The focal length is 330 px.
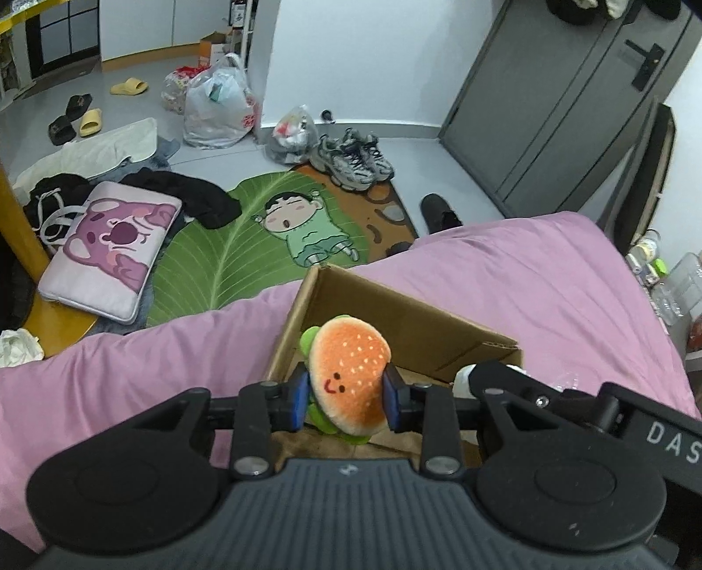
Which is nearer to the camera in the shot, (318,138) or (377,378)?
(377,378)

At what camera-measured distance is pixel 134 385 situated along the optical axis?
19.3 cm

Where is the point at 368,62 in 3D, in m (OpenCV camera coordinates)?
(0.078, -0.839, 0.970)

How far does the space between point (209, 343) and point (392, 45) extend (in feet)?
3.938

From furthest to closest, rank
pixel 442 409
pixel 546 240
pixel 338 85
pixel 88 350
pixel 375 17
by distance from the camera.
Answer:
pixel 338 85 → pixel 375 17 → pixel 546 240 → pixel 88 350 → pixel 442 409

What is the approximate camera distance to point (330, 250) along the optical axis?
894mm

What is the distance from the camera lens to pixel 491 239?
1.289 feet

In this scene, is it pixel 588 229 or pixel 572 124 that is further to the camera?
pixel 572 124

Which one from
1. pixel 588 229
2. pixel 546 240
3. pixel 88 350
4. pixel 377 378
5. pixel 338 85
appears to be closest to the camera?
pixel 377 378

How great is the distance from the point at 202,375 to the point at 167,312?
0.542 m

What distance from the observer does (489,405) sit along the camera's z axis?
84 mm

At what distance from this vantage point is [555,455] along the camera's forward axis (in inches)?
2.17

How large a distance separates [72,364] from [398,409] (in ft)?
0.839

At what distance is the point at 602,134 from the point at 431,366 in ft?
3.692

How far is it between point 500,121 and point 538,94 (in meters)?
0.228

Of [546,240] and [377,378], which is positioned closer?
[377,378]

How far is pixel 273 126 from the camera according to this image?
1038 mm

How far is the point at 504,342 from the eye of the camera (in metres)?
0.203

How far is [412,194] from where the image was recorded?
1.145 m

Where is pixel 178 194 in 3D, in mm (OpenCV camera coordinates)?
(-478, -284, 809)

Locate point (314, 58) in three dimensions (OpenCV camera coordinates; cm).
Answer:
(-10.9, -78.9, 88.2)

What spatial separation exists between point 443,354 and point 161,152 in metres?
1.137

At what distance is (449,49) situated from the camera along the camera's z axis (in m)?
1.005
